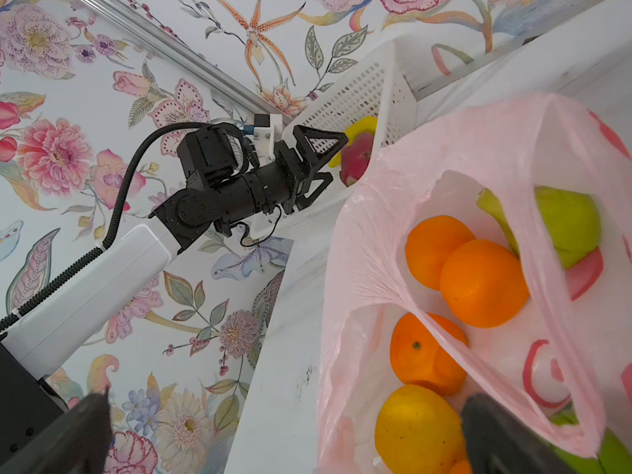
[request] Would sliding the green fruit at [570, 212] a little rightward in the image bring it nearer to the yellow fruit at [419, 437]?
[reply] no
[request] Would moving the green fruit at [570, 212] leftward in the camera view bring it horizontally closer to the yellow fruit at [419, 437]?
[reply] yes
